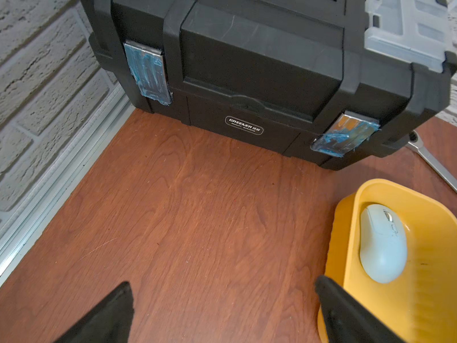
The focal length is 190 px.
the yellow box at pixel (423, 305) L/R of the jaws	right
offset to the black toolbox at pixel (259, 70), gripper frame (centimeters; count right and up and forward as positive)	[3.3, 8.7, 17.1]
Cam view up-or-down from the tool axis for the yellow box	down
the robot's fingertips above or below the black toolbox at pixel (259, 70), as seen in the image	below
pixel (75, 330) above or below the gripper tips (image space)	below
